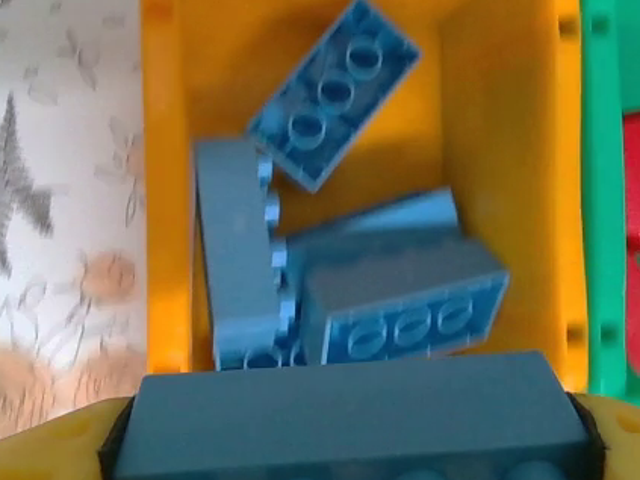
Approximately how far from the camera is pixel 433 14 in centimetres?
21.3

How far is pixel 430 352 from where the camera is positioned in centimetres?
19.5

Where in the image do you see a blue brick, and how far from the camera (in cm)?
(350, 433), 7.7 cm

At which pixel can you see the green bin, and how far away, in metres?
(602,155), 0.164 metres

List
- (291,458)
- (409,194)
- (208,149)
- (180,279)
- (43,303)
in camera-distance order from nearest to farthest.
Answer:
(291,458)
(180,279)
(208,149)
(43,303)
(409,194)

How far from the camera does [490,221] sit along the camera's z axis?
0.20 meters

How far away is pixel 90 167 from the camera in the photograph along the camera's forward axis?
0.21 metres

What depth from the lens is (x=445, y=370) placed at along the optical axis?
0.09 metres

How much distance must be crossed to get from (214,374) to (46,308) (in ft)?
0.49

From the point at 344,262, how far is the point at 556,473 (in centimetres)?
11.5

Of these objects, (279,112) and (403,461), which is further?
(279,112)

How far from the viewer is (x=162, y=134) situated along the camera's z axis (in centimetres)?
14.1

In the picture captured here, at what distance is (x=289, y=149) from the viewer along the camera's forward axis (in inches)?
7.95

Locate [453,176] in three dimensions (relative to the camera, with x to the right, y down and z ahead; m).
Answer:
(0.051, -0.024, 0.224)

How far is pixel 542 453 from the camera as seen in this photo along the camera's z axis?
0.07 m

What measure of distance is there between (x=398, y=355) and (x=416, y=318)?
0.02 m

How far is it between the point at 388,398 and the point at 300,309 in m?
0.10

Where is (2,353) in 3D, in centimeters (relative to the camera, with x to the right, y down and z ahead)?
(-11.1, 4.0, 21.0)

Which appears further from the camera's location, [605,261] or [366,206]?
[366,206]
